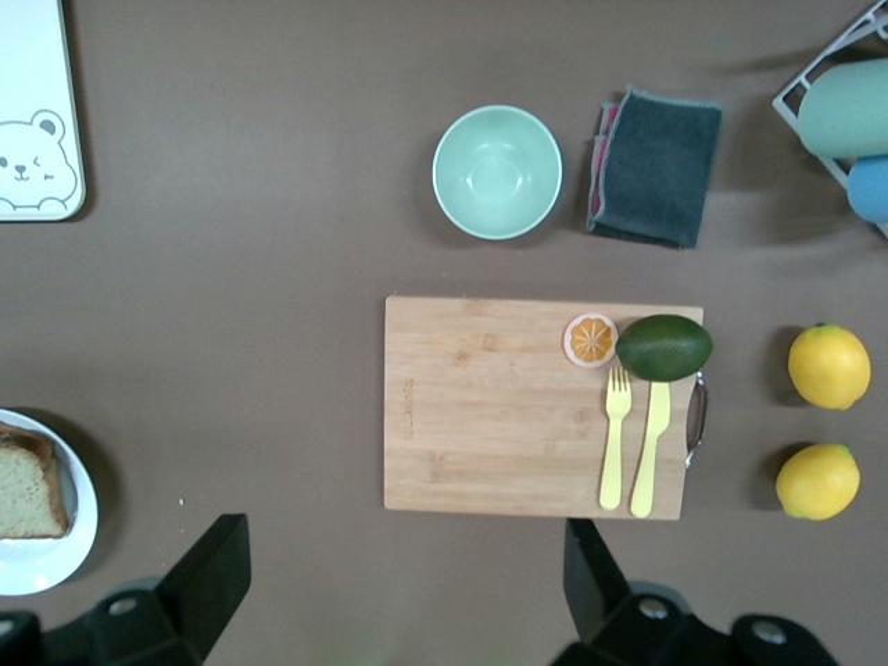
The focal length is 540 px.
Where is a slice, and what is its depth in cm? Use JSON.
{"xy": [590, 333], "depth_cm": 55.1}
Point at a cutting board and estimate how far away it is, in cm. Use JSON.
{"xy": [497, 423], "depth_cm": 57.5}
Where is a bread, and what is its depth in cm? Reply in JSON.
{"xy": [32, 509], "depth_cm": 57.8}
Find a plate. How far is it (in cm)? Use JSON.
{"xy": [35, 565], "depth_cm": 61.8}
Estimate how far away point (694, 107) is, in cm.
51.9
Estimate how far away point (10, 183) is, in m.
0.561
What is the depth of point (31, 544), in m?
0.620
